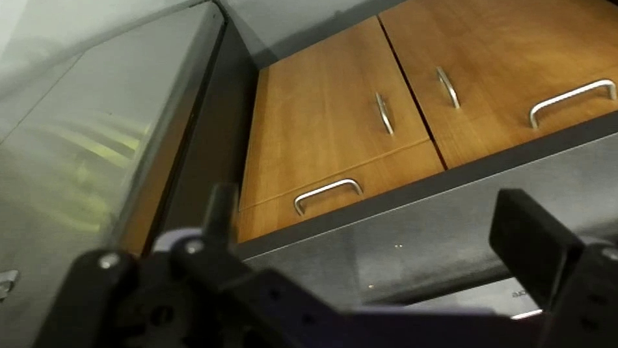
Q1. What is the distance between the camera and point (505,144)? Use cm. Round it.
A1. 66

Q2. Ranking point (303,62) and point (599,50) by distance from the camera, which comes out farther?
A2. point (303,62)

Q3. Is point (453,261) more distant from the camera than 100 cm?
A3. No.

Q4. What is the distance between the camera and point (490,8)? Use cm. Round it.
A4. 100

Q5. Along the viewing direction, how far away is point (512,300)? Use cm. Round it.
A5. 63

